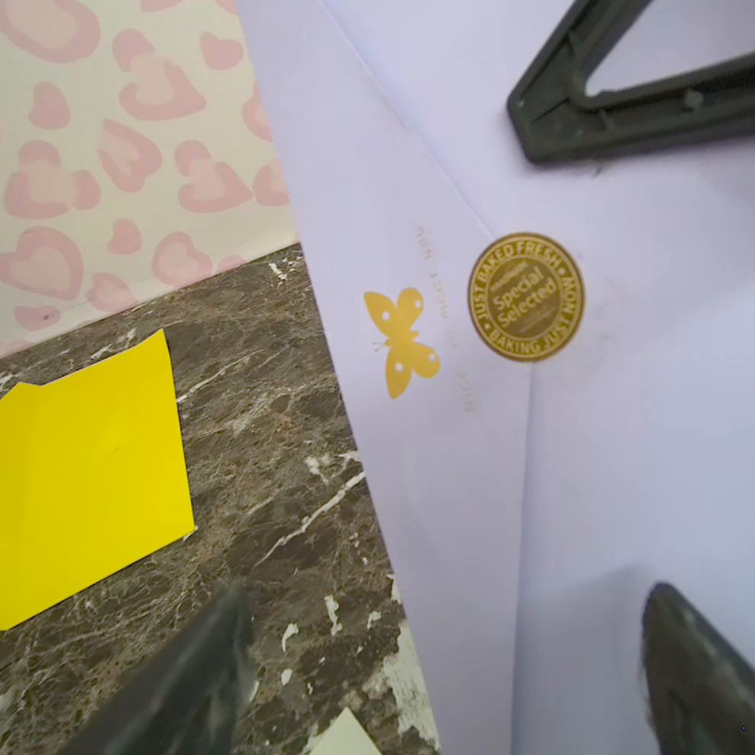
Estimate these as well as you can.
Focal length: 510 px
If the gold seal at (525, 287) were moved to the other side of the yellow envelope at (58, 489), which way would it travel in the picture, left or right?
left
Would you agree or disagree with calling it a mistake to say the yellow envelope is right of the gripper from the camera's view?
agree
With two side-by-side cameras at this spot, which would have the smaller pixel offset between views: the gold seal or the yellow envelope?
the yellow envelope
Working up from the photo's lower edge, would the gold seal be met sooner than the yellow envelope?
no
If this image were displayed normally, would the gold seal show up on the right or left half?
right
